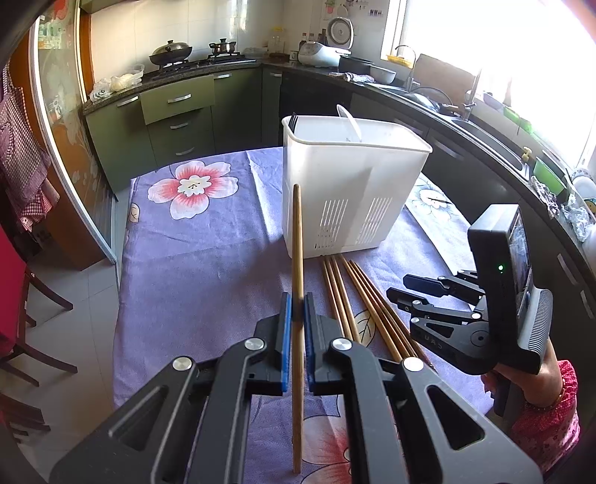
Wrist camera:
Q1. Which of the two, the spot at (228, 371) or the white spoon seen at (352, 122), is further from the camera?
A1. the white spoon seen at (352, 122)

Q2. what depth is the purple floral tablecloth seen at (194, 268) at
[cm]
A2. 26.1 centimeters

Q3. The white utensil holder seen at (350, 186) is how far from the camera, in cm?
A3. 20.1 centimeters

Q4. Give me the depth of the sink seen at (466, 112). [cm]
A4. 72.5 centimeters

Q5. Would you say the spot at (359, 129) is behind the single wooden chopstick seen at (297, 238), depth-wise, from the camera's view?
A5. yep

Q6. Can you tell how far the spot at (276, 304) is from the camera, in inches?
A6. 9.6 inches

